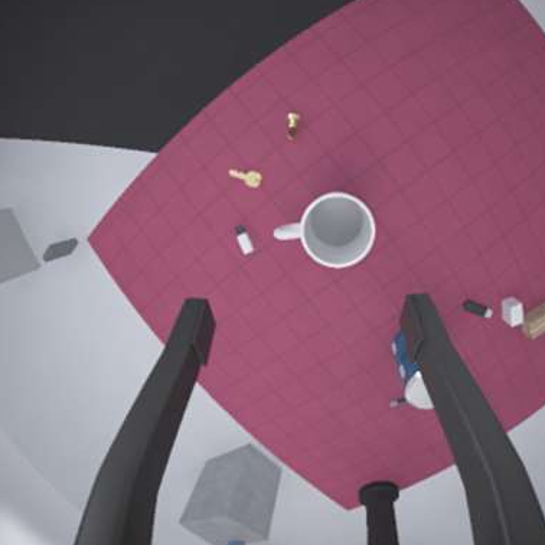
From the viewpoint of this photo, the plug seen at x=244, y=240 is 430 mm away.
From the look of it, the bolt seen at x=291, y=124 is 372 mm from the camera.
Measured from the camera, the key seen at x=248, y=178 is 412 mm away.
The block seen at x=512, y=310 lies at roughly 359 mm from the camera.
Of the point at x=72, y=304 and the point at x=388, y=340, the one farther from the camera is the point at x=72, y=304.
From where the picture was taken, the mug seen at x=333, y=229 is about 408 mm away.
Out of the point at x=242, y=459 and the point at x=541, y=273, closest to the camera is the point at x=541, y=273.
Comparing the point at x=284, y=179 and the point at x=260, y=521, the smaller distance from the camera belongs to the point at x=284, y=179.
